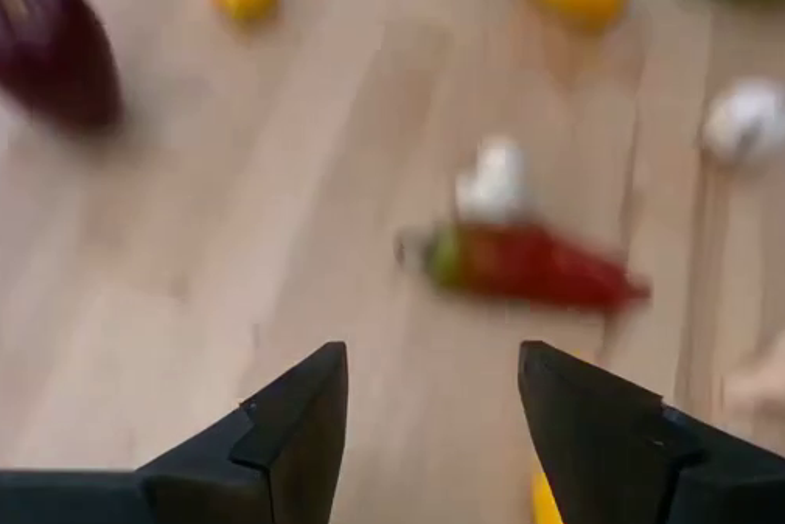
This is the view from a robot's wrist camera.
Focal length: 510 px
With the camera looking straight north, which compass direction, west or east, leads from the dark red apple at pixel 33,41 toward the red pepper at pixel 499,262?

east

To tow the dark red apple at pixel 33,41 further from the centre of the photo, which side of it should the rope be tied to, right or left?

left

Reading the photo row by row from the bottom, which of the red pepper at pixel 499,262 or the dark red apple at pixel 33,41 would you reach first?

the red pepper

